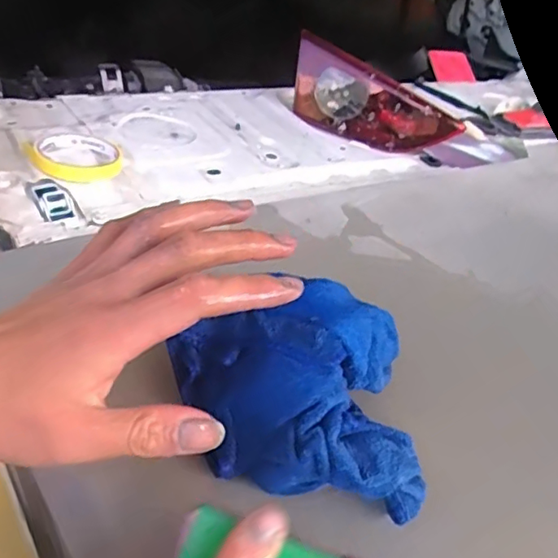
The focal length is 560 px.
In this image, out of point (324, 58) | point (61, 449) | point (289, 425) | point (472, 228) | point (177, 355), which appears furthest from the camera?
point (324, 58)

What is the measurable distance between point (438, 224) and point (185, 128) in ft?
1.20

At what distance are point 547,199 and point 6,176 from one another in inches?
21.89

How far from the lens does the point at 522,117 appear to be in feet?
3.19

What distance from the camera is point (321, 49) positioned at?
831mm

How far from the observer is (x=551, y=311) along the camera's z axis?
41.1 centimetres

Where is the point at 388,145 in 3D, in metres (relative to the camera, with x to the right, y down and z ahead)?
(0.162, -0.198, 0.827)

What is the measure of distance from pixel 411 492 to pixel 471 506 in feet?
0.19

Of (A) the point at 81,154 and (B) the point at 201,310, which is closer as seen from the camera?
(B) the point at 201,310

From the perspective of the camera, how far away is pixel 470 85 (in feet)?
3.78

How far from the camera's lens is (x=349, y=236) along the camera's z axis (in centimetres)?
48.7

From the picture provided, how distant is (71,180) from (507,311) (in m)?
0.43

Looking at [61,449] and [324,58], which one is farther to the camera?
[324,58]

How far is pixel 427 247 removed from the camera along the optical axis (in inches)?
19.13

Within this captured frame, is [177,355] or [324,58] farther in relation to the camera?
[324,58]

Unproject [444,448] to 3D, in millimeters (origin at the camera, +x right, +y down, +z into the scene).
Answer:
(96, 98, 324)

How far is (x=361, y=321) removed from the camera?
28.0cm

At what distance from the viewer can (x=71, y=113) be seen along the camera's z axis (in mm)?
716

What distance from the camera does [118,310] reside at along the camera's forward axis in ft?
0.80

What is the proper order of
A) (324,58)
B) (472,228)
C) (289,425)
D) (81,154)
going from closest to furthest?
(289,425), (472,228), (81,154), (324,58)

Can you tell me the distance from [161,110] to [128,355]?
0.58 metres

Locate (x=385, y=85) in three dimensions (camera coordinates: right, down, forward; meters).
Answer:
(0.155, -0.280, 0.809)

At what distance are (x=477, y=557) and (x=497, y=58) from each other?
132.4 cm
